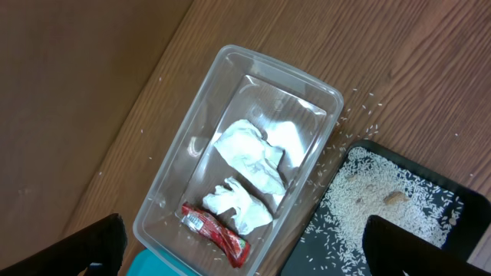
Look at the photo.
### how far left-right is the red wrapper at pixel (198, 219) relative to the hand
Answer in centimetres.
Looks like 7.8 centimetres to the left.

### To center the black tray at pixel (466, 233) on the gripper's axis, what sideways and vertical motion is required, in centimetres?
Go 29.6 centimetres to the right and 18.3 centimetres down.

### How much does the wrist need to advance for the fingertips to be even with the red wrapper, in centimetres?
Still 25.4 centimetres.

### Compute the distance along the gripper's forward axis from the finger tips to the black tray. Answer in centimetres.
17.7 centimetres forward.

